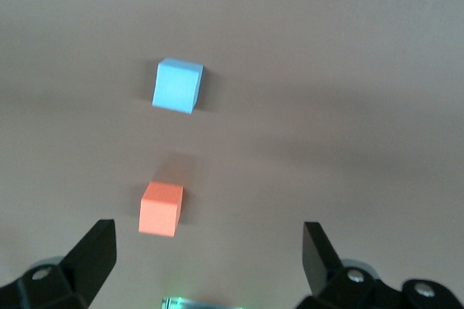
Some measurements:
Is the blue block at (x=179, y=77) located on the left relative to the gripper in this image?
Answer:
yes
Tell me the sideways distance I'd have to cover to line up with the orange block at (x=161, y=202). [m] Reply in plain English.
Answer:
Lining my fingers up with the orange block at (x=161, y=202) takes a sideways move of 0.105 m to the left.
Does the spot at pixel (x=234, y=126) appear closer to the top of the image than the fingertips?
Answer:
Yes.
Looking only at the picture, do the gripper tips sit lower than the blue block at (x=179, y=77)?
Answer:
Yes.
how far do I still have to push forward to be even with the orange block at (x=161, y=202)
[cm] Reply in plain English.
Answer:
Ignoring sideways offset, the orange block at (x=161, y=202) is ahead of the fingertips along the tool axis by 34.8 cm.
